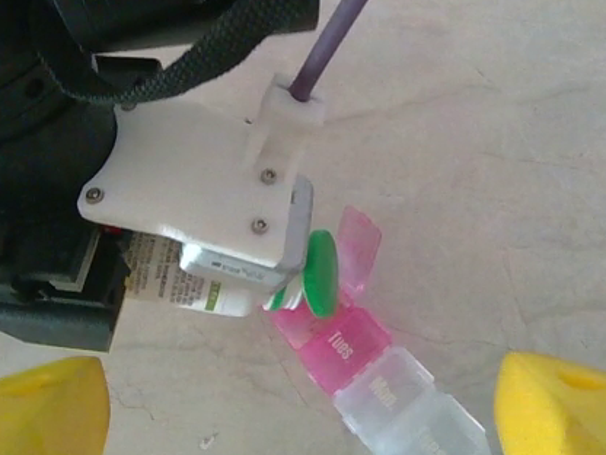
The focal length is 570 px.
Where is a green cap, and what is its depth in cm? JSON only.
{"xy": [319, 277], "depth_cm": 25.1}
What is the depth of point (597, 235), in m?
0.280
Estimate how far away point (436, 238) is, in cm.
31.3
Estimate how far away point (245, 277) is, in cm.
20.5
